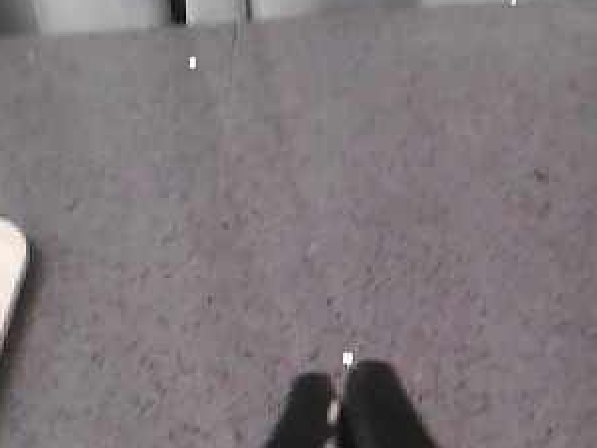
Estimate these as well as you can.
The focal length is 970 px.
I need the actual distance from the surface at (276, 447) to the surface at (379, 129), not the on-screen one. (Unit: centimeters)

45.5

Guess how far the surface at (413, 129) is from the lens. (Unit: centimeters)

53.8

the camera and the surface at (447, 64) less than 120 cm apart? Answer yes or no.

yes

